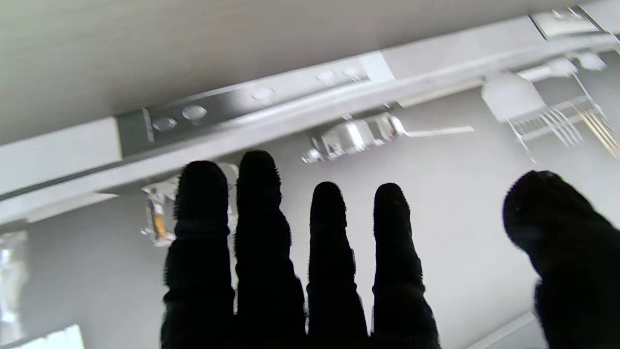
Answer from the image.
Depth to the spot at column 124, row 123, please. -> 35.7 cm.
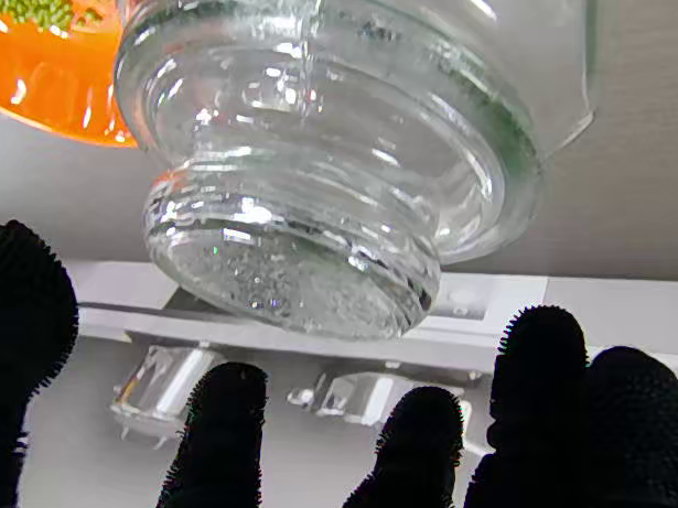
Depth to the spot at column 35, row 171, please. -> 58.3 cm.
